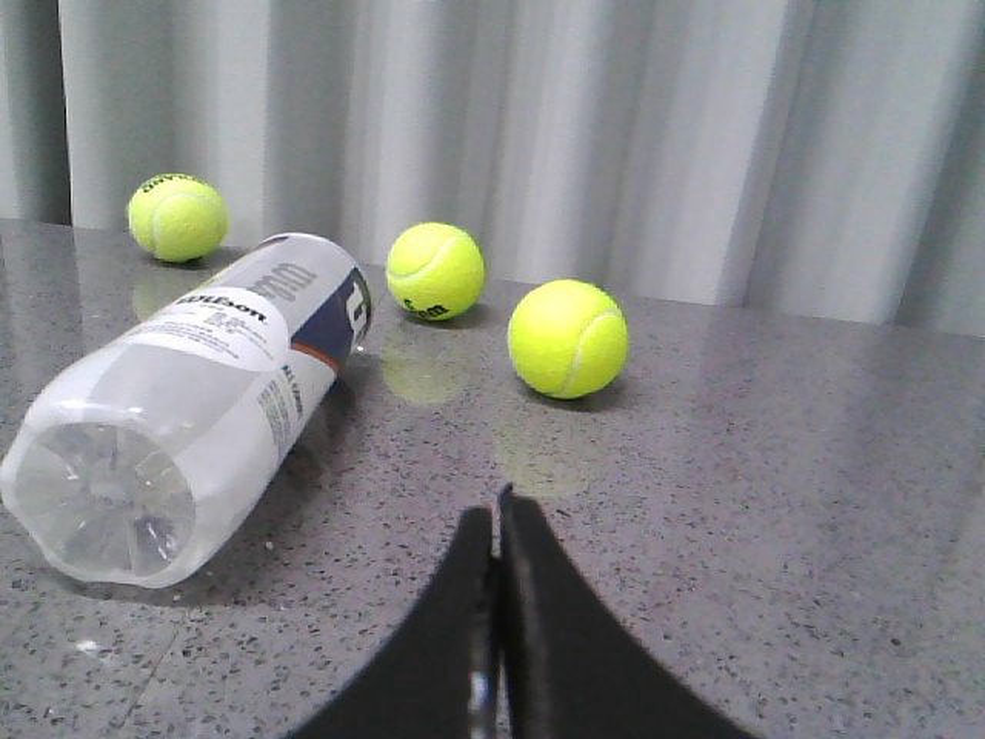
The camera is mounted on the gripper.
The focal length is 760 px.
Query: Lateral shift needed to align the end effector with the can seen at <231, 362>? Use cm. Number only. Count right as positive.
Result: -9.2
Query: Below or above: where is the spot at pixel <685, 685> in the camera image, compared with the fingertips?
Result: below
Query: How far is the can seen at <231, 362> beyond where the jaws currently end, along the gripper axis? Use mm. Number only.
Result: 144
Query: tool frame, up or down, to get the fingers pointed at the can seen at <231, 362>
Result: down
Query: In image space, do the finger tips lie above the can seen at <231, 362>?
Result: no
